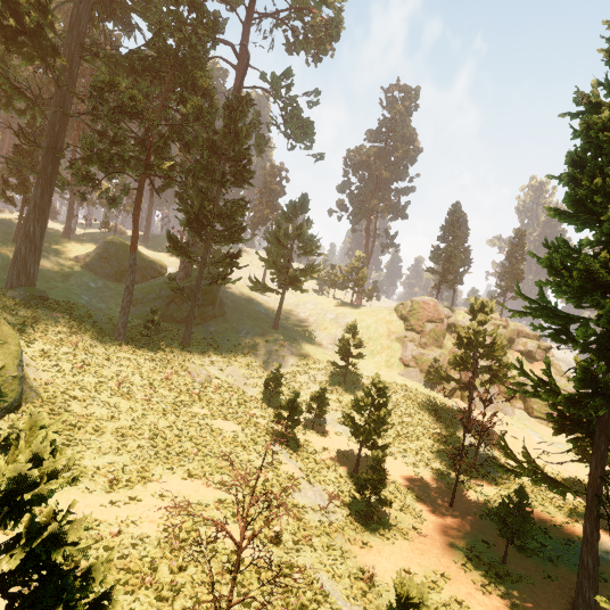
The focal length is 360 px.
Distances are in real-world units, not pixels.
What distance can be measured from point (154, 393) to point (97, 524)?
11354 mm

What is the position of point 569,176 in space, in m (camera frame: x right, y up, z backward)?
(10.59, 5.08, -14.93)

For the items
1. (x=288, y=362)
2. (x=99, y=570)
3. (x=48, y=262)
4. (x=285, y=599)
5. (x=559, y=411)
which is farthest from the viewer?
(x=48, y=262)

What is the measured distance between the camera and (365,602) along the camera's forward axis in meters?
12.3

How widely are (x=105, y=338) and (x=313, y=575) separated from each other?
23.7 meters

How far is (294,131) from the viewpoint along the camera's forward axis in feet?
134

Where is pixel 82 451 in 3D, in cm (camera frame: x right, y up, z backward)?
(-971, -641, -1552)

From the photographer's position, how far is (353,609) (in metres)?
11.6

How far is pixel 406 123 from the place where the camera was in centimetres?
6835

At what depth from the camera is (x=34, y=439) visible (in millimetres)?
3949

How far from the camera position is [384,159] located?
231 ft

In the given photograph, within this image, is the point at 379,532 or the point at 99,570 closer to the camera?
the point at 99,570

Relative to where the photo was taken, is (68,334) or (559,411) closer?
(559,411)

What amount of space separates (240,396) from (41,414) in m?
24.6

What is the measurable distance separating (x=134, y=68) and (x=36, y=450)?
3838 cm

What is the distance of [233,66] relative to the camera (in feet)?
136

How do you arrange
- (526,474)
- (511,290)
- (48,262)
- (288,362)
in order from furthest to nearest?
(511,290) > (48,262) > (288,362) > (526,474)

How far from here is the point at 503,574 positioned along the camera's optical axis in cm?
1566

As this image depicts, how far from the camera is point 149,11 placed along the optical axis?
37.1m

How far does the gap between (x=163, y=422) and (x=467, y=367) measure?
78.6 feet

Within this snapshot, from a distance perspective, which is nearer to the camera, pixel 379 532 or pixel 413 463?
pixel 379 532

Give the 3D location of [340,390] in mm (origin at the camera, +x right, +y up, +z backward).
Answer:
(3360, -8223, -34096)

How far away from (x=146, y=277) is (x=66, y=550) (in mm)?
46482
